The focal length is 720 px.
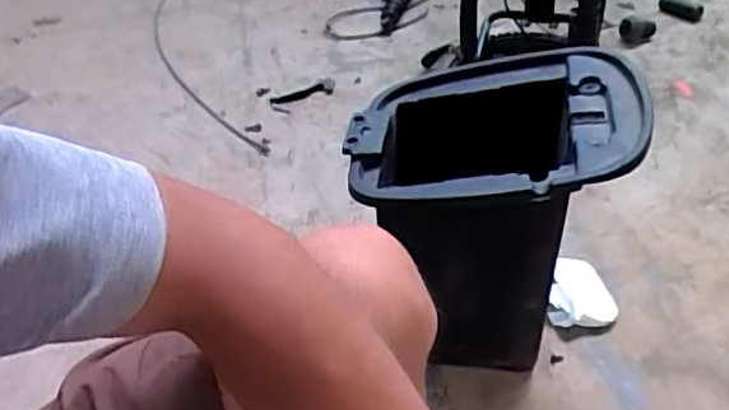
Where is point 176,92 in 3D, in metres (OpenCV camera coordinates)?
(-0.369, -0.221, 1.408)

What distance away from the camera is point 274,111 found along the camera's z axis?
4.241ft

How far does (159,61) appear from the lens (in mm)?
1494

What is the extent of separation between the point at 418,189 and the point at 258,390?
382 millimetres

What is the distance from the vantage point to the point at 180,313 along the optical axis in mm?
323

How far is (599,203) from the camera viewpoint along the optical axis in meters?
1.058

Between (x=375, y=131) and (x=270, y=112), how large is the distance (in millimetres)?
571

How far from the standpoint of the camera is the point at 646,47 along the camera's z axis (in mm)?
1361

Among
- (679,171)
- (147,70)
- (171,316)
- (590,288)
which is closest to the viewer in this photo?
(171,316)

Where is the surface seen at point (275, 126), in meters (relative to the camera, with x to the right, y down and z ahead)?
(-0.156, -0.138, 1.260)

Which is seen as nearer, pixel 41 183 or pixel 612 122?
pixel 41 183

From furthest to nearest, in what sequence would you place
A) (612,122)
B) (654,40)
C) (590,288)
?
(654,40), (590,288), (612,122)

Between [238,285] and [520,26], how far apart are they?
1070mm

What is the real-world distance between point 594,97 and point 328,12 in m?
0.927

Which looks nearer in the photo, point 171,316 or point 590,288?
point 171,316

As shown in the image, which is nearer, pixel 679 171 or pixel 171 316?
pixel 171 316

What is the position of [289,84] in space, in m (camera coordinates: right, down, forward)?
(-0.139, -0.225, 1.336)

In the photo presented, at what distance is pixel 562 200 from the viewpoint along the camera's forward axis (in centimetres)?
67.4

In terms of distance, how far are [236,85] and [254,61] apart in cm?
10.2

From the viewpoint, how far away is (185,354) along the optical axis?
40.0 centimetres

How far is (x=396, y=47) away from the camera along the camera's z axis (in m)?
1.374

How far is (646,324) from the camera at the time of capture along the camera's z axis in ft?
2.990

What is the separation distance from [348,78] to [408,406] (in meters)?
1.058
